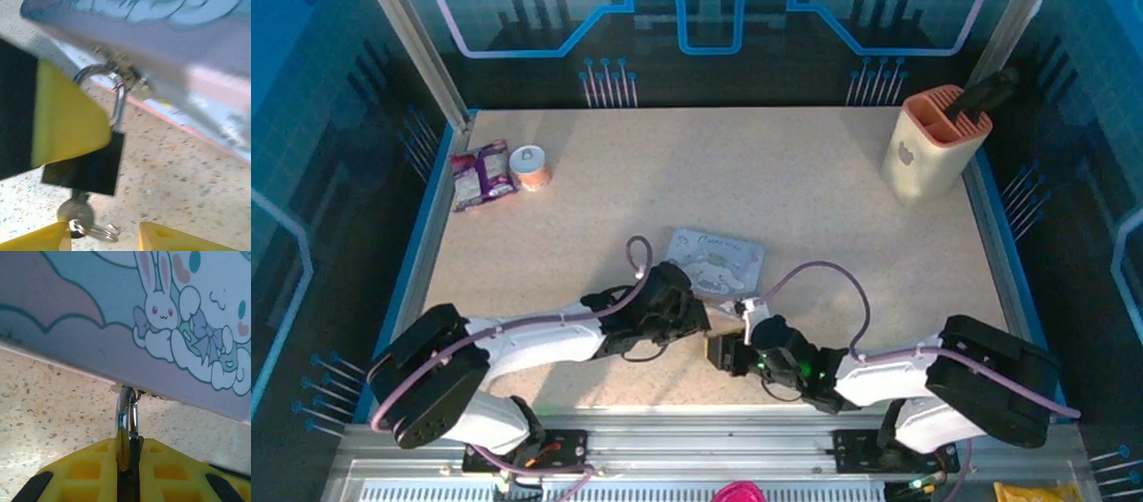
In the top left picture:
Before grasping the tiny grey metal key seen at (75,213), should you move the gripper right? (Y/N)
N

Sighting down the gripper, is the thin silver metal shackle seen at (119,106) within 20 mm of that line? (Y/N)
N

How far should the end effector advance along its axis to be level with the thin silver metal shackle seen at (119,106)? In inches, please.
~1.4 in

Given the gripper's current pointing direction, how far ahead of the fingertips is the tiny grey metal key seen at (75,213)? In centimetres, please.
~0.7 cm

